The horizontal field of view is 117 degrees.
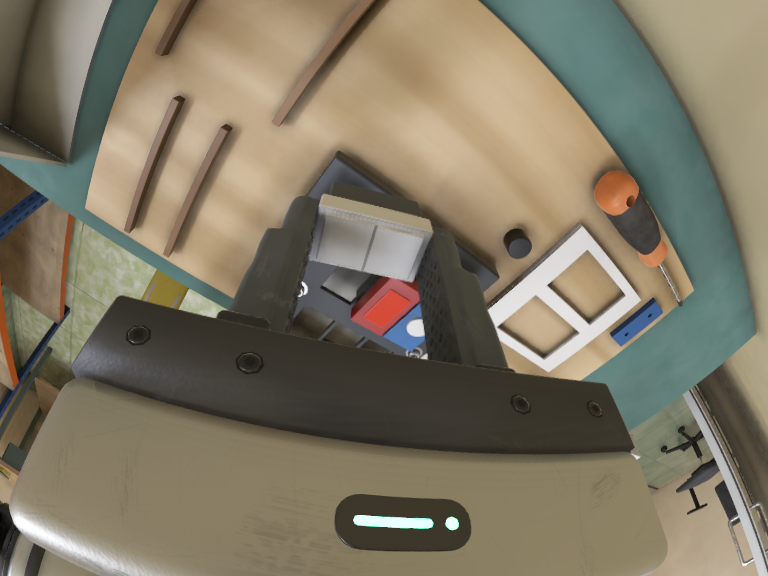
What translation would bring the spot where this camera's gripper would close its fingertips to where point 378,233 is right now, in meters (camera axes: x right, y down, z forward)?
(0.004, 0.002, -0.014)

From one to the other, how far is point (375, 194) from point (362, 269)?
0.110 feet

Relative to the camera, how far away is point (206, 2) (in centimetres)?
16.3

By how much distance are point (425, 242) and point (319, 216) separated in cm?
4.1

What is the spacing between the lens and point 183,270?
0.30 meters

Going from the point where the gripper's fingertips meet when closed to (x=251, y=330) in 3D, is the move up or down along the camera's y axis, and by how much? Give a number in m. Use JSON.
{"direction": "down", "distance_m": 0.030}

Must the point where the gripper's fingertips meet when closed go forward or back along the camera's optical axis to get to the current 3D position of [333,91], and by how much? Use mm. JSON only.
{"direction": "forward", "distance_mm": 54}

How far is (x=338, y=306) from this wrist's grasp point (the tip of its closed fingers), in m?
0.10

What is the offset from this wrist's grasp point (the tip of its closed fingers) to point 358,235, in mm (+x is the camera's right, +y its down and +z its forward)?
(-4, 3, -13)

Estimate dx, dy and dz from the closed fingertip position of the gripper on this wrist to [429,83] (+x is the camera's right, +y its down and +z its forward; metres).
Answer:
(0.033, -0.101, 0.052)

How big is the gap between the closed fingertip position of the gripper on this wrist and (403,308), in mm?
88

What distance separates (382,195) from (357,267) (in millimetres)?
34

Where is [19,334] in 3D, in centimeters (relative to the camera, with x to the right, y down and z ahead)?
(-224.7, 28.7, 152.0)

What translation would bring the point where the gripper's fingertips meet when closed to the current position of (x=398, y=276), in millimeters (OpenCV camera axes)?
(12, 18, -1)

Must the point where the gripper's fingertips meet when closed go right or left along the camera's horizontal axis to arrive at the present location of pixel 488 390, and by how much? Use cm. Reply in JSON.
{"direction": "right", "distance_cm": 2.6}

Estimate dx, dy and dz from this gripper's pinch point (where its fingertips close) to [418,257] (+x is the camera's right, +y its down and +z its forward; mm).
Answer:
(19, 10, -5)

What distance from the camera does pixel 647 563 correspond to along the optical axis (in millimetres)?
42

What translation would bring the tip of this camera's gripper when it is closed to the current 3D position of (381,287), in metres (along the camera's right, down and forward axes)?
(0.004, 0.022, 0.071)

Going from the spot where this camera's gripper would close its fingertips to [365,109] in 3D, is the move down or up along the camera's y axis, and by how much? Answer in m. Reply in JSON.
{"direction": "up", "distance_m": 0.087}

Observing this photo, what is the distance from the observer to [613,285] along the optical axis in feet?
0.98
